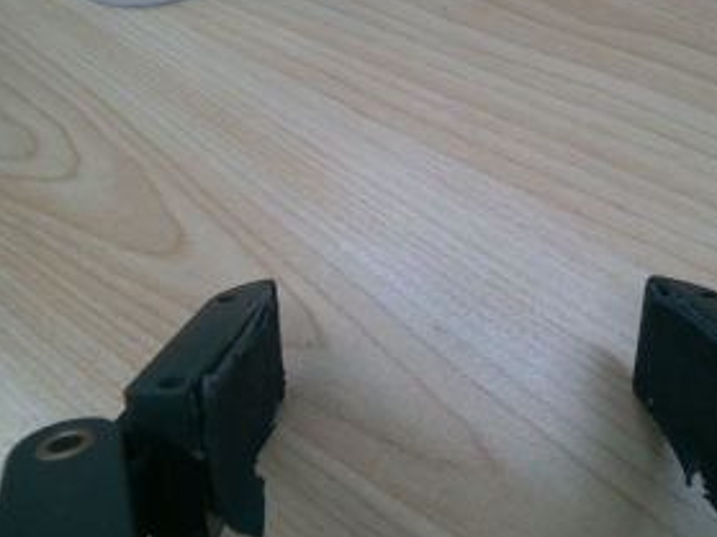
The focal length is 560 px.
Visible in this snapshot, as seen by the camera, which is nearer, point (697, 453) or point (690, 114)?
point (697, 453)

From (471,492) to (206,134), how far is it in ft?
0.343

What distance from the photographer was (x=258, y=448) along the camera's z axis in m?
0.079

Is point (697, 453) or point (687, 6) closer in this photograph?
point (697, 453)

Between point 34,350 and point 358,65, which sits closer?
point 34,350

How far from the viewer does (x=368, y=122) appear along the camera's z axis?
0.468 feet

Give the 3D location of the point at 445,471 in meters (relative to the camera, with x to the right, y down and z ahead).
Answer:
(0.016, 0.036, 0.099)

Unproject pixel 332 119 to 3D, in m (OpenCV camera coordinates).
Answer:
(-0.006, -0.038, 0.144)

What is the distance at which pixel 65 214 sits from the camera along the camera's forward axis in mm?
136

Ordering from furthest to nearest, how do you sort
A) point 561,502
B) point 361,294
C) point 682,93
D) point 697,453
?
point 682,93, point 361,294, point 561,502, point 697,453

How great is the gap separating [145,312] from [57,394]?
2.2 centimetres

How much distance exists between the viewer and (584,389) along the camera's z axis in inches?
4.07

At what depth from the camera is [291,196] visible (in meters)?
0.133

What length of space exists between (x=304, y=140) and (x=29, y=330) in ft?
0.239

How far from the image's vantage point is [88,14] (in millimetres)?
173

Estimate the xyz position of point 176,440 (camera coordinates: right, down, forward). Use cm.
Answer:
(-2.0, 1.9, 6.4)

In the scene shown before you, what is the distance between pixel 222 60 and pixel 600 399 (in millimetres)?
130

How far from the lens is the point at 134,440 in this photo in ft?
0.212

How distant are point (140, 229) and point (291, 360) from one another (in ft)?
0.160

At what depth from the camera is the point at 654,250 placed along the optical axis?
0.383 feet

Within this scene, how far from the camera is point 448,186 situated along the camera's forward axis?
130 mm

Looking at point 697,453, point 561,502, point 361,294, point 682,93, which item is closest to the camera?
point 697,453

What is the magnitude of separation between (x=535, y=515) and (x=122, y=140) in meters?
0.128
